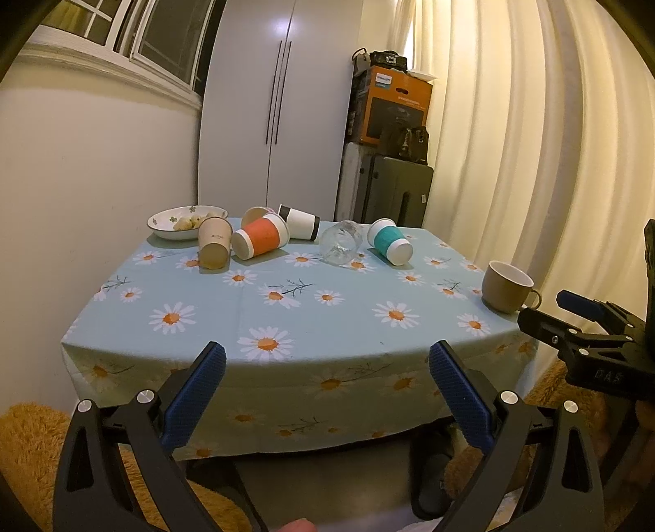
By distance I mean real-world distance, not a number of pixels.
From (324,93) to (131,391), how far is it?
1831mm

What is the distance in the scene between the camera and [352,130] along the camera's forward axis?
5.085 feet

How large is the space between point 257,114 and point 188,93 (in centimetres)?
50.6

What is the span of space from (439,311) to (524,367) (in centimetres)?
25.9

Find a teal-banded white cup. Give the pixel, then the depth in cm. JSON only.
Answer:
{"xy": [389, 241], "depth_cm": 49.3}

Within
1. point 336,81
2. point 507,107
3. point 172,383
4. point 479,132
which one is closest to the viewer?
point 172,383

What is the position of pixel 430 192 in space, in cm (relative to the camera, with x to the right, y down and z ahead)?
(61.0, -43.9, 138.4)

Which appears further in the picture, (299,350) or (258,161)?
(258,161)

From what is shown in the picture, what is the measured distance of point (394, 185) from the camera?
1323 millimetres

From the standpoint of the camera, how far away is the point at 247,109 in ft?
4.59

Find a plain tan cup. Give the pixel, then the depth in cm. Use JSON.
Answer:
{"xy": [213, 242], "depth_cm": 37.6}

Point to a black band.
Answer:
(315,229)

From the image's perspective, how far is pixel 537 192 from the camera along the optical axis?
693 millimetres

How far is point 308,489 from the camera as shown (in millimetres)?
394

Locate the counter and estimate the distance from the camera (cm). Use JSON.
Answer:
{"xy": [286, 323], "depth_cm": 30.3}

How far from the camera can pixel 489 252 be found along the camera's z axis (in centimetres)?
101.4

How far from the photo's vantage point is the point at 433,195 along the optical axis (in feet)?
4.49

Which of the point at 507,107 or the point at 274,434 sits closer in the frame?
the point at 274,434

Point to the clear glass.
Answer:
(342, 243)

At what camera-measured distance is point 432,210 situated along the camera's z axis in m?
1.40

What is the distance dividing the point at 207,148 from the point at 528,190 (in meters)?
1.83

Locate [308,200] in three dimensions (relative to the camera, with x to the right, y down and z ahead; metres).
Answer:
(-0.136, -0.471, 1.788)

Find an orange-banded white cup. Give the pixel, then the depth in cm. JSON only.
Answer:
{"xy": [260, 237], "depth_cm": 43.2}
